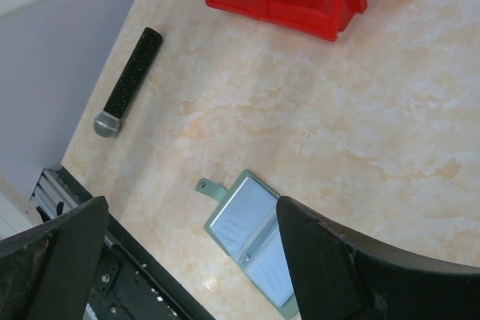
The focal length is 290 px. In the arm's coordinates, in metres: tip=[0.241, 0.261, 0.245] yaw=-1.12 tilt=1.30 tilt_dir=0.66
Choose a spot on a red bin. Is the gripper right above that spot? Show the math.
Red bin: at (318, 17)
Going straight down, the gripper lands at: (314, 238)
Gap right in the picture ≈ 0.055 m
Gap up in the picture ≈ 0.248 m
Picture right, in the arm's axes = (cos(yaw), sin(yaw)) = (cos(-1.12), sin(-1.12)) = (0.436, -0.900)
Picture up, in the arm's axes = (-sin(yaw), cos(yaw)) = (0.900, 0.436)
Move = gap right · picture right + gap up · picture up = 0.055 · (0.436, -0.900) + 0.248 · (0.900, 0.436) = (0.247, 0.059) m
New position = tip + move = (0.241, 0.261) + (0.247, 0.059) = (0.488, 0.320) m
Length of the move = √(0.247² + 0.059²) = 0.254 m
Lined up (within 0.02 m)? 0.254 ≥ 0.02, so no
